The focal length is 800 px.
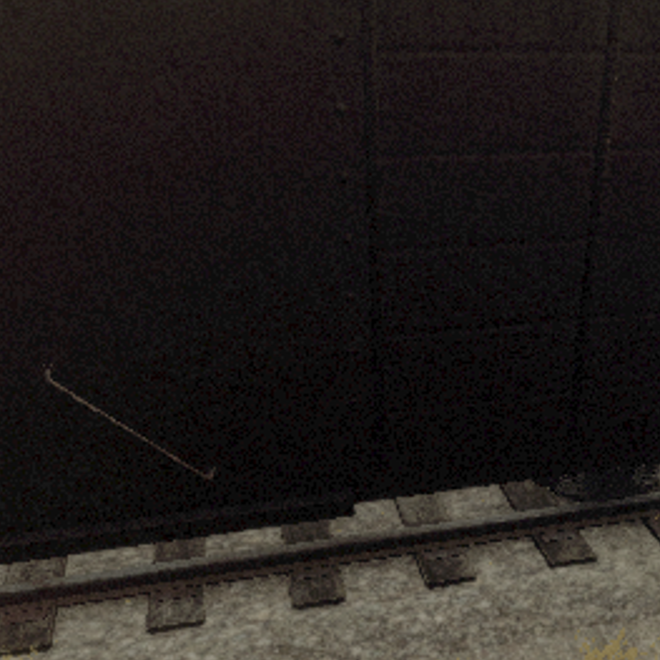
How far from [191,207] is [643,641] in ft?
14.2

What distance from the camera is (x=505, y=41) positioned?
432 cm

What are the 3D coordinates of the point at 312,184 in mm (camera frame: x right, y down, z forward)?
(-54, -735, 4435)

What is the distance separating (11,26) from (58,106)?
1.17 feet

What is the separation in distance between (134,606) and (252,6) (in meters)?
4.27

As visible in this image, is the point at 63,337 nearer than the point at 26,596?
Yes

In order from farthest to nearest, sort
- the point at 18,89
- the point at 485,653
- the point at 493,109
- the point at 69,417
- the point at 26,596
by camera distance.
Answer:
the point at 26,596
the point at 485,653
the point at 69,417
the point at 493,109
the point at 18,89

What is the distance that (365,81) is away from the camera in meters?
4.29

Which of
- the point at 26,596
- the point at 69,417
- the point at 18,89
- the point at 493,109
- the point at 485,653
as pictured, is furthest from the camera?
the point at 26,596

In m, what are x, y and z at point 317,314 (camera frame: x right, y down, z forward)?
(-0.04, -0.06, 4.69)

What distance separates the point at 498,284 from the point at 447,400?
798mm

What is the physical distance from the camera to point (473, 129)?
4.46m

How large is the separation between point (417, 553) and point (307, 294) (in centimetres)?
278

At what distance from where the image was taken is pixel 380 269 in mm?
4631

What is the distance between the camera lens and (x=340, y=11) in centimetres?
419

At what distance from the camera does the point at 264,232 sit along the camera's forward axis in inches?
177

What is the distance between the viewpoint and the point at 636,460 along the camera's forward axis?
5.41 m

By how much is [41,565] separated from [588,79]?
535cm

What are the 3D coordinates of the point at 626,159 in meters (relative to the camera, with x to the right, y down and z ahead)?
(1.74, -0.98, 4.62)

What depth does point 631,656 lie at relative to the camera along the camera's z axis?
17.3ft

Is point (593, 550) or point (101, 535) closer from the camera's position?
point (101, 535)

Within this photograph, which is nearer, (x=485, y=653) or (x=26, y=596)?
(x=485, y=653)

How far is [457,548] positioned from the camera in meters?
6.39
